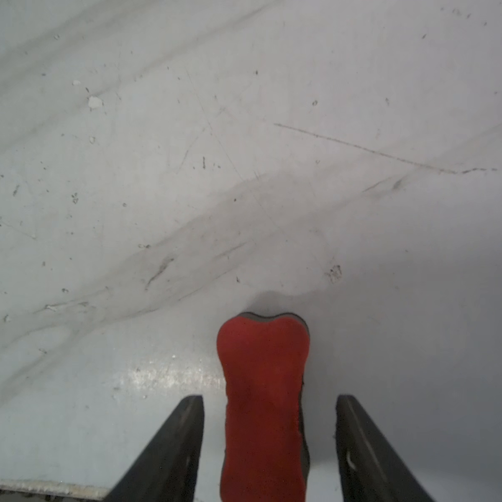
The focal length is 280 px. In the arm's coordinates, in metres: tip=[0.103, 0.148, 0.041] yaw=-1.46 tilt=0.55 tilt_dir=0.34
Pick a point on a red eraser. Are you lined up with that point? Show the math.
Red eraser: at (262, 391)
Where the gripper would land: (274, 397)
Offset right in the picture ≈ -0.005 m
Offset up in the picture ≈ 0.002 m
Picture right, in the arm's axes = (cos(yaw), sin(yaw)) = (cos(-1.46), sin(-1.46)) = (0.111, -0.994)
Picture up, in the arm's axes = (-sin(yaw), cos(yaw)) = (0.994, 0.111)
Move = offset right * picture right + offset up * picture up = -0.005 * (0.111, -0.994) + 0.002 * (0.994, 0.111) = (0.001, 0.005) m
Target = tip + move = (0.103, 0.148) + (0.001, 0.005) = (0.104, 0.153) m
Distance to move = sqrt(0.001^2 + 0.005^2) = 0.005 m
Lined up (within 0.02 m)? 0.005 < 0.02, so yes
